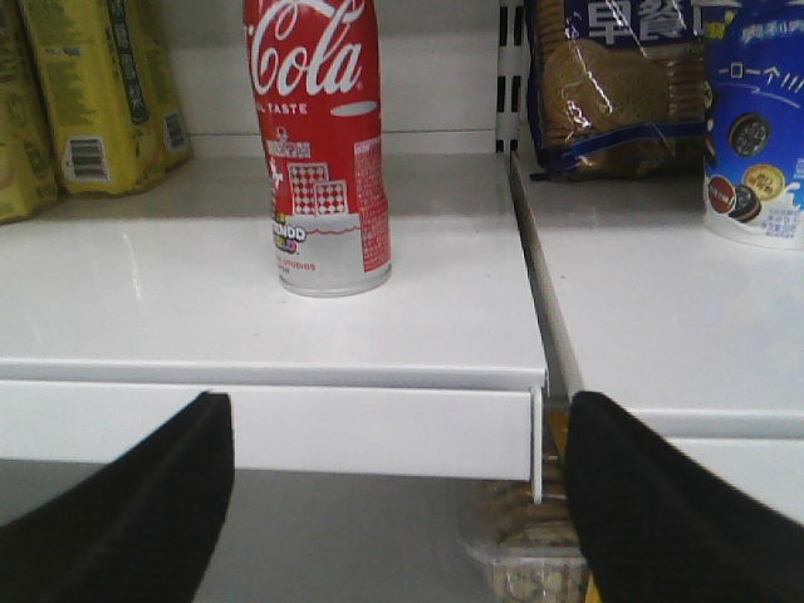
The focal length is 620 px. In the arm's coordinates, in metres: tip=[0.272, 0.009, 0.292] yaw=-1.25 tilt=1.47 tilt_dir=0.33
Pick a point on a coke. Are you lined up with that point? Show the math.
Coke: pixel (319, 143)
Where the gripper would land if lowered vertically: (405, 570)
Error right in the picture: about -0.030 m
Error up in the picture: about 0.146 m
Picture right, in the arm's axes = (cos(yaw), sin(yaw)) = (cos(-1.25), sin(-1.25)) = (0.315, -0.949)
Picture up, in the arm's axes = (-sin(yaw), cos(yaw)) = (0.949, 0.315)
Move = error right * picture right + error up * picture up = -0.030 * (0.315, -0.949) + 0.146 * (0.949, 0.315) = (0.129, 0.074) m
New position = tip + move = (0.272, 0.009) + (0.129, 0.074) = (0.401, 0.083) m
Distance to move = sqrt(0.129^2 + 0.074^2) = 0.149 m
Lined up (within 0.02 m)? 0.149 >= 0.02, so no
